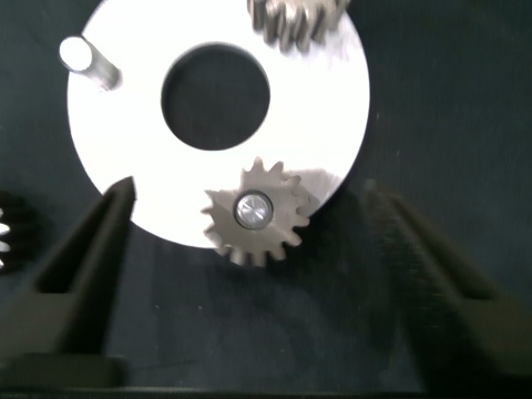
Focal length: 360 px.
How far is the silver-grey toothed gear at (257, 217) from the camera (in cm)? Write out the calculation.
Actual span ≈ 3.6 cm
Opposite edges: (216, 245), (297, 190)
Apparent span = √((297 − 216)² + (245 − 190)²) = 98 px
Distance = focal length × actual span / apparent span = 360 × 3.6 / 98 = 13.2 cm
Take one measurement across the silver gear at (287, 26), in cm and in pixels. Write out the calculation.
Actual span ≈ 3.5 cm
Opposite edges: (253, 26), (337, 26)
Apparent span = 337 − 253 = 84 px
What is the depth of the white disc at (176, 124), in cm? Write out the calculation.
Actual span ≈ 13.5 cm
Opposite edges: (70, 124), (365, 124)
Apparent span = 365 − 70 = 295 px
Distance = focal length × actual span / apparent span = 360 × 13.5 / 295 = 16.5 cm
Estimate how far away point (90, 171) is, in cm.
16.9
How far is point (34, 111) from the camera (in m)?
0.18
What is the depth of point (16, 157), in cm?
17.8
